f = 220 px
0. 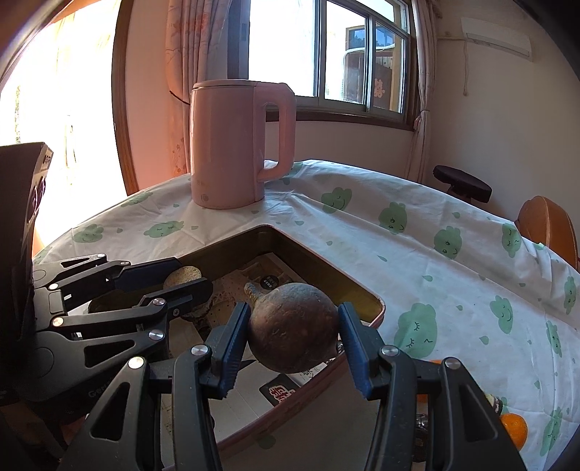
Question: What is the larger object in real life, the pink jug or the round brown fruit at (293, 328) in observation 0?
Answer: The pink jug.

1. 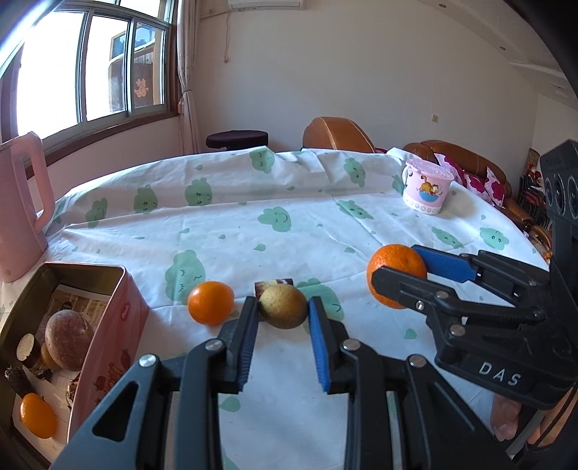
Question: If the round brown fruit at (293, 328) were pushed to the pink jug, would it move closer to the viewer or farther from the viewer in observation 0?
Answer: Farther.

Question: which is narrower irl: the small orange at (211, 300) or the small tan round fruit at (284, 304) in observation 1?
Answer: The small tan round fruit.

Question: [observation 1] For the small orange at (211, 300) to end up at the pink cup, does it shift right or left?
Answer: Right.

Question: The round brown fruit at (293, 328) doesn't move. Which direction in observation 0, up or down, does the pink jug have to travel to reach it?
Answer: Down.

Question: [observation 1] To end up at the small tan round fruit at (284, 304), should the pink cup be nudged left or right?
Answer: Left.

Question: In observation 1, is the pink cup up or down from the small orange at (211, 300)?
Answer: Up.

